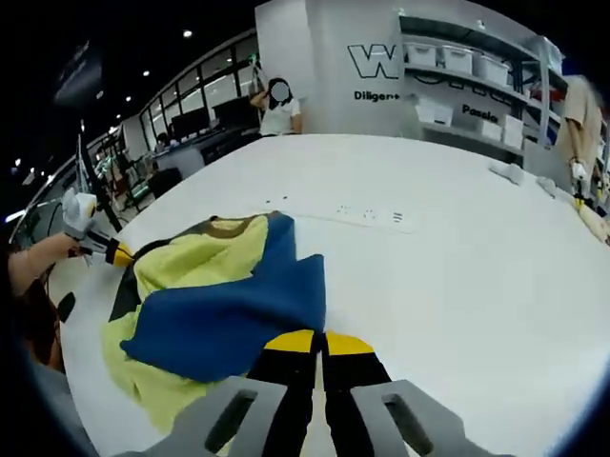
**So how far away from us is the table located at [457, 276] in this picture? No need to be exact.**
~19 cm

**what's the gap in depth from the spot at [241, 191] to the spot at [287, 120]
No need to be exact.**
~129 cm

**I want to know how far the spot at [333, 351] is from the camera. No need to be exact.**
~8 cm

**i need the depth for the blue panel located at [228, 314]
No need to be exact.**
~14 cm

**Report the depth difference of the spot at [247, 147] with respect to the spot at [461, 213]. No need to be exact.**
~54 cm

**What distance is the spot at [173, 180] from the camera at? No need to be exact.**
~192 cm

**Give me the depth of the spot at [369, 230]. No need to be exact.**
~27 cm

